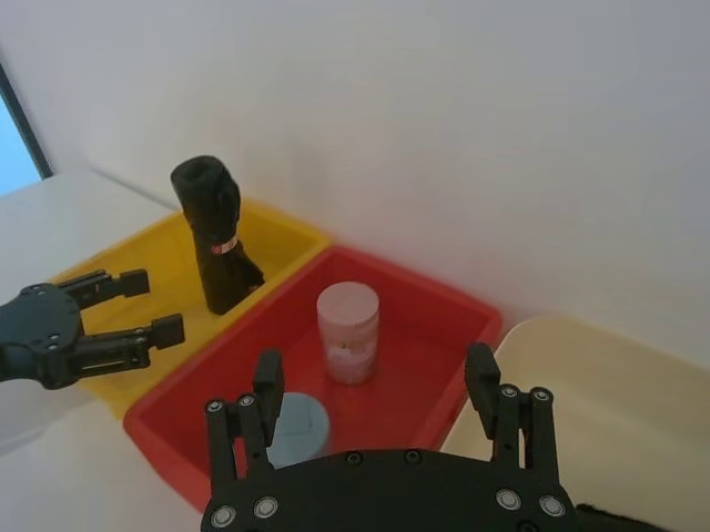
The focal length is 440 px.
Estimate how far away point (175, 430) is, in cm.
32.2
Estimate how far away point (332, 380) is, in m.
0.388
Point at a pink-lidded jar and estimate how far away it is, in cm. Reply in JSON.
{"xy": [348, 305], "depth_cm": 34.8}
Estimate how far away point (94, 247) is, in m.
0.541
